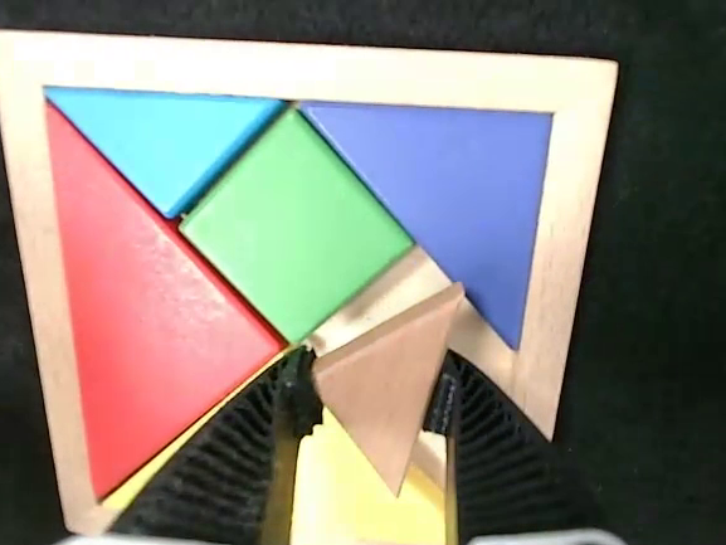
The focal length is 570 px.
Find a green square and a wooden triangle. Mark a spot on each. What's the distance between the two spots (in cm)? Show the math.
Green square: at (293, 227), depth ≈ 11.8 cm
Wooden triangle: at (385, 379), depth ≈ 11.4 cm
Difference across the image ≈ 3.6 cm
Depth difference = 11.8 − 11.4 = 0.4 cm
Distance = √(difference across the image² + depth difference²) = √(3.6² + 0.4²) = 3.6 cm
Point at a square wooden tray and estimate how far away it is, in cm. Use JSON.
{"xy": [584, 189], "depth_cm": 11.4}
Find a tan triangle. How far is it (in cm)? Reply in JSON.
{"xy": [381, 408], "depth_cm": 11.6}
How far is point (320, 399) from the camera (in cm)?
11.7
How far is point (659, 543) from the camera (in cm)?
14.1
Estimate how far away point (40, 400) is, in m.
0.150
